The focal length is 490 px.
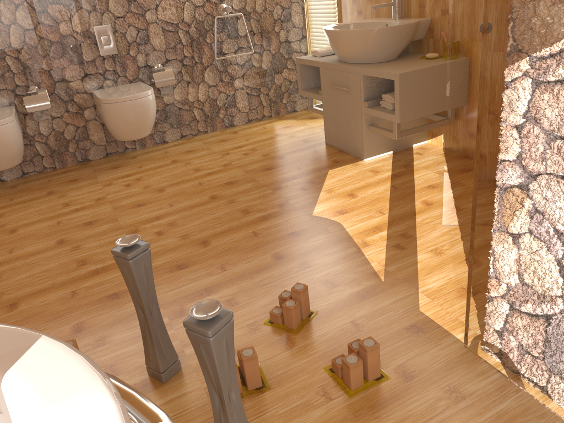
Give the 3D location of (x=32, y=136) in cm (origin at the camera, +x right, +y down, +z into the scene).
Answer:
(-177, -53, 347)

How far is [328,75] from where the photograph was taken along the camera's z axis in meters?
3.16

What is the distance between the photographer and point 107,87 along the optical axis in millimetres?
3583

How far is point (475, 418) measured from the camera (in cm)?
126

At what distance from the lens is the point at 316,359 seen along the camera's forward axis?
1.52m

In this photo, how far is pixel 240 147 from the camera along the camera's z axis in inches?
142

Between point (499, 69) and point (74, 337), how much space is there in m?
1.60

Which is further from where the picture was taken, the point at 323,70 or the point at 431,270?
the point at 323,70

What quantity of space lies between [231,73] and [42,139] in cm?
151

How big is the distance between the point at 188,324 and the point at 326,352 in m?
0.67

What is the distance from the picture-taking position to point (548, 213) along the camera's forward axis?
1.10 m

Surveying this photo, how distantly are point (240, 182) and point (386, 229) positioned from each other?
107cm

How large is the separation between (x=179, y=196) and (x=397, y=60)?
1.53 metres

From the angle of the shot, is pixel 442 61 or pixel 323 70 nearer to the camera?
pixel 442 61

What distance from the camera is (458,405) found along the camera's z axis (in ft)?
4.28

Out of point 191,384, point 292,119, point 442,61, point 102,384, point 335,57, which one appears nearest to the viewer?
point 102,384

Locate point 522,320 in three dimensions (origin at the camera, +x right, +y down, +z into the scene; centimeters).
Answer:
(62, 28, 125)

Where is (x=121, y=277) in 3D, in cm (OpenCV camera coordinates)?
(-69, 29, 210)

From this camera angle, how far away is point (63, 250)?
2402 millimetres

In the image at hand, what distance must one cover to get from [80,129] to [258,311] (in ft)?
8.16

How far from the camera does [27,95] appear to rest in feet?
11.1

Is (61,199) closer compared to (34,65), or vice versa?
(61,199)

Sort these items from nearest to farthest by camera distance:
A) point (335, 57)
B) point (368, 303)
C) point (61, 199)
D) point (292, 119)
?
point (368, 303), point (61, 199), point (335, 57), point (292, 119)
